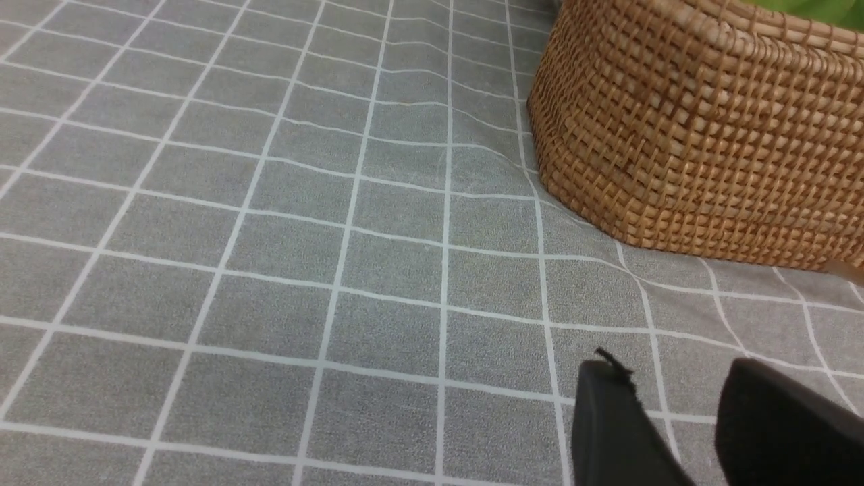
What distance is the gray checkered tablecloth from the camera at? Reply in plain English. The picture puts the gray checkered tablecloth at a depth of 27.5 centimetres.
